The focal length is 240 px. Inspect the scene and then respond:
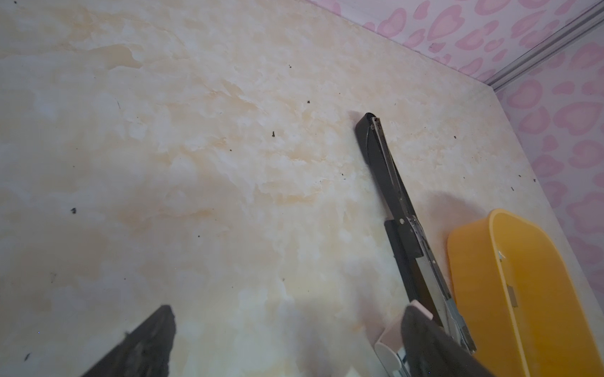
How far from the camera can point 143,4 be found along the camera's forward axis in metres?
0.26

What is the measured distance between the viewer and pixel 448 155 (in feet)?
1.49

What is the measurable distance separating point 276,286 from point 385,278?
0.444 feet

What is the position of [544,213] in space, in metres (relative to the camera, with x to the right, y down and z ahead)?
(0.519, 0.049, 0.553)

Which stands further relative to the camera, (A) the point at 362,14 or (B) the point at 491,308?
(A) the point at 362,14

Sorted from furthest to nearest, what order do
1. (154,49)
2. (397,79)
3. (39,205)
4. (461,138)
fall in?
(461,138) > (397,79) > (154,49) > (39,205)

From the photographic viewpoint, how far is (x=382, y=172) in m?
0.32

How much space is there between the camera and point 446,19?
0.53 metres

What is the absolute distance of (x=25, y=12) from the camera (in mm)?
193

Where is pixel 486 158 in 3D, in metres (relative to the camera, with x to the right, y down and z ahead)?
(0.380, -0.059, 0.521)

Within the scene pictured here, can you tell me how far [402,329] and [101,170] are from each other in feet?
0.75

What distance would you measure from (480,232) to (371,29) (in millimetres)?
437

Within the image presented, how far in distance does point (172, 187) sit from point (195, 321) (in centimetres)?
10.5

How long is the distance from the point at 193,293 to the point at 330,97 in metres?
0.29

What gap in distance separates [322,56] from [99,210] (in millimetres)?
349

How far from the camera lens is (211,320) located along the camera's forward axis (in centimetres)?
18.7

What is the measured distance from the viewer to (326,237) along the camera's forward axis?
265 mm

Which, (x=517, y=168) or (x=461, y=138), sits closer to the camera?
(x=461, y=138)

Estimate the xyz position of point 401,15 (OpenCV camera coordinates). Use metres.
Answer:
(0.206, -0.339, 0.508)

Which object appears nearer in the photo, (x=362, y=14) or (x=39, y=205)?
(x=39, y=205)

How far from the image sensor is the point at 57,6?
0.684 ft

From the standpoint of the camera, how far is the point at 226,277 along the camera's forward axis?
20.3 centimetres

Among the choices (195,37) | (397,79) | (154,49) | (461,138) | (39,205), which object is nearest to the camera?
(39,205)
